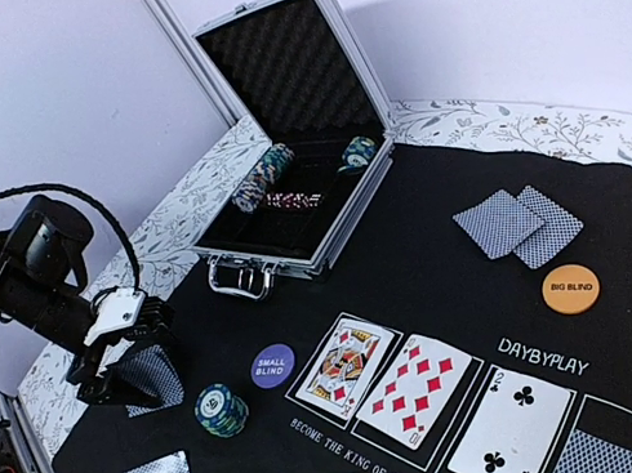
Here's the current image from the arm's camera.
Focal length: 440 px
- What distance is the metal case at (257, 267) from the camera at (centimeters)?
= 48.9
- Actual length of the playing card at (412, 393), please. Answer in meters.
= 0.085
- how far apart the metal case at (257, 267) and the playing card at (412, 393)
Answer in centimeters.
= 24.4
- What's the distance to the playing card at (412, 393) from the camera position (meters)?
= 0.327
